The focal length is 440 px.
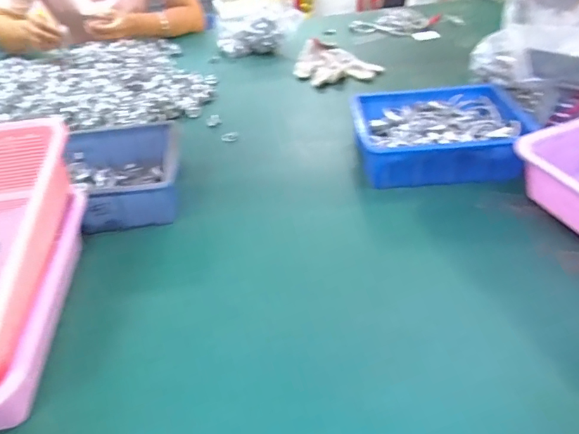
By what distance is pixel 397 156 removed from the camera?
2.013ft

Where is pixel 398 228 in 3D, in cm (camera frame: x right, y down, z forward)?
(14.6, 1.5, 59.4)

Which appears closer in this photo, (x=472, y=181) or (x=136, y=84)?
(x=472, y=181)

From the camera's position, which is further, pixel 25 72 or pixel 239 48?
pixel 239 48

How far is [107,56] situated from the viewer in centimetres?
96.7

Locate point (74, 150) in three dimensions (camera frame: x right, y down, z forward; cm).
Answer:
(-33.3, -10.4, 69.0)

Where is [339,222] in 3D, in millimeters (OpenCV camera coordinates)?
(68, 8, 603)

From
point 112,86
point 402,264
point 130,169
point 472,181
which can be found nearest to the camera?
point 402,264

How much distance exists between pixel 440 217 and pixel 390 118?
171 mm

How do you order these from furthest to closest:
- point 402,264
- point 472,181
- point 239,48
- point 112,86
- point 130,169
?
1. point 239,48
2. point 112,86
3. point 130,169
4. point 472,181
5. point 402,264

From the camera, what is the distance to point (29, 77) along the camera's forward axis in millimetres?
878

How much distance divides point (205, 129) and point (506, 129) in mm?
488

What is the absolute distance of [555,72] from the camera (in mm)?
623

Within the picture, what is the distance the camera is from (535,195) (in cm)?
58.7

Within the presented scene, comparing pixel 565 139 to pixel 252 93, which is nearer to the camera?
pixel 565 139

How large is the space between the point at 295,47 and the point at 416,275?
700 mm

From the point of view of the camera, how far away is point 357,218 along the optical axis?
609 mm

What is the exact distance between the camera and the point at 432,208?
2.000ft

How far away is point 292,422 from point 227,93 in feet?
2.129

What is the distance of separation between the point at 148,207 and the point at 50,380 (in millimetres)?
239

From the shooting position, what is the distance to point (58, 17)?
45.31 inches

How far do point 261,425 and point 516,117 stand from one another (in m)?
0.542

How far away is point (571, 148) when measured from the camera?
0.660 meters
